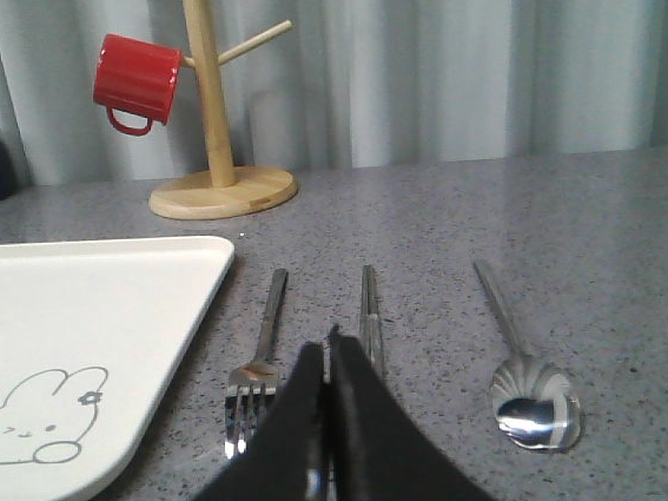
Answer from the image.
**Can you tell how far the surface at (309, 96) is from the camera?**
26.0 inches

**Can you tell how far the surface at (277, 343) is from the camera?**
13.0 inches

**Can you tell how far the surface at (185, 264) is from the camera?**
17.3 inches

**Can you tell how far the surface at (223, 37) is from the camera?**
24.5 inches

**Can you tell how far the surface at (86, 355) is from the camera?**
13.0 inches

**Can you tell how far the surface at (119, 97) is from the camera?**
20.1 inches

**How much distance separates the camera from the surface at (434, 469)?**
2.8 inches

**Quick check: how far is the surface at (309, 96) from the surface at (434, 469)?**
24.5 inches

